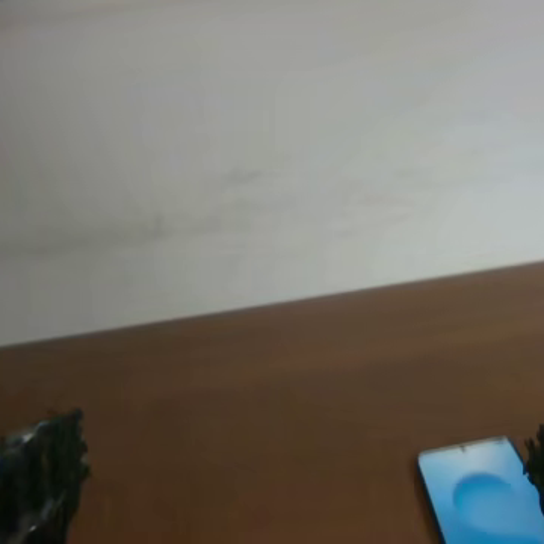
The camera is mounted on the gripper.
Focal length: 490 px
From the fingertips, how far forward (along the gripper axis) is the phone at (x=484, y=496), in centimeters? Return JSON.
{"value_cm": 16.2}

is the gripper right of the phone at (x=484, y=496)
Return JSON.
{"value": false}

